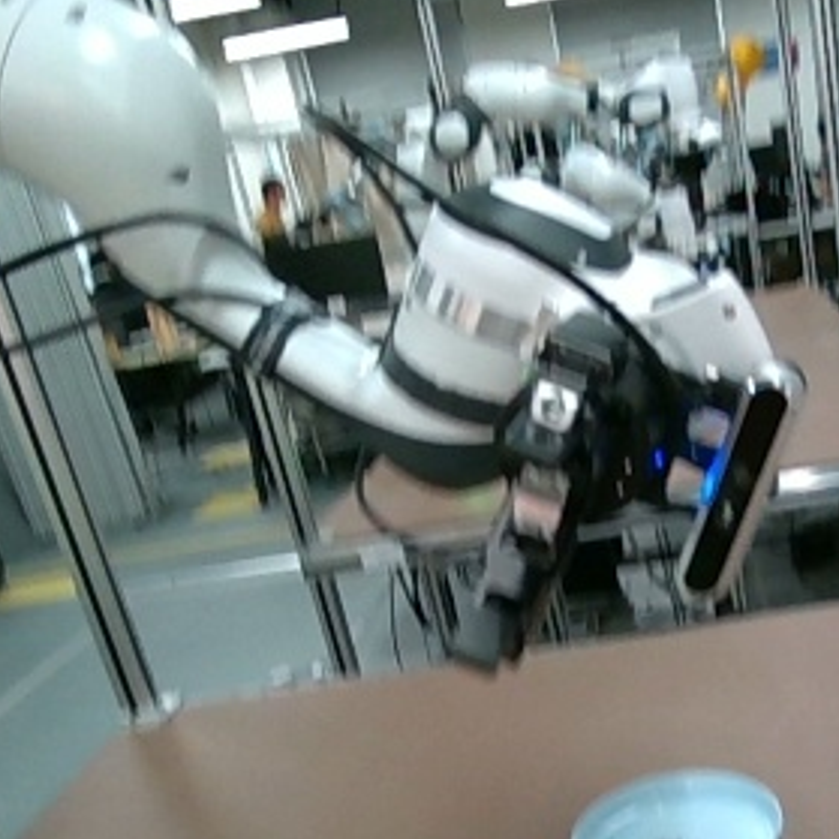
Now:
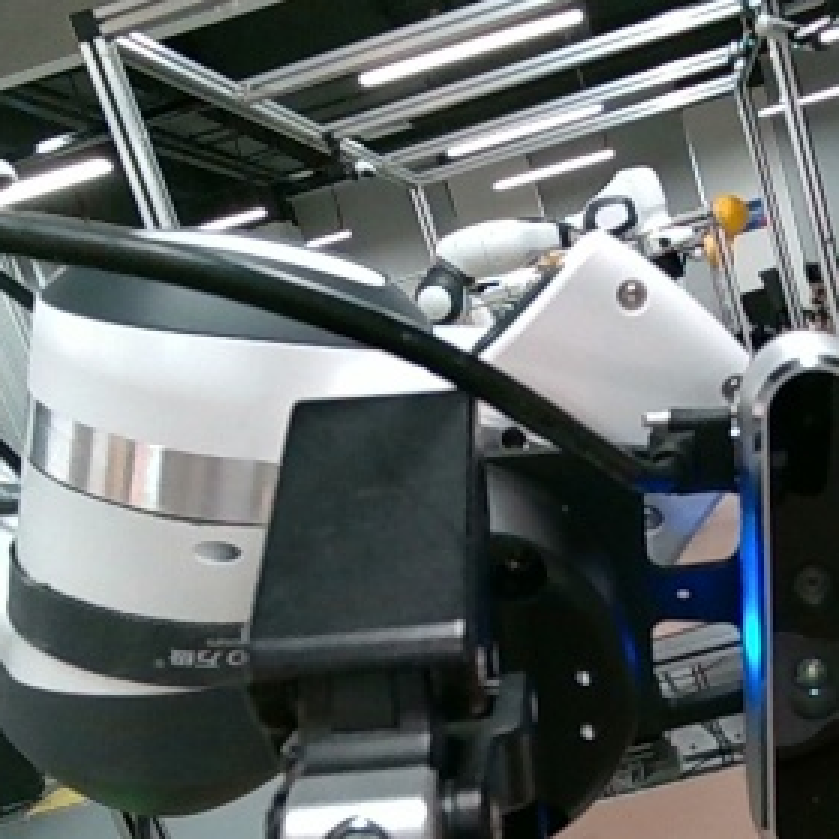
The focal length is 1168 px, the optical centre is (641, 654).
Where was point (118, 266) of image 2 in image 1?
moved
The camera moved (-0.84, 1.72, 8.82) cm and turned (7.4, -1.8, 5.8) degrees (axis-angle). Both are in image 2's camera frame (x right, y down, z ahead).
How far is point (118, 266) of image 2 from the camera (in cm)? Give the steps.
In image 1: it moved, so can't triangulate
Estimated depth: about 17.1 cm
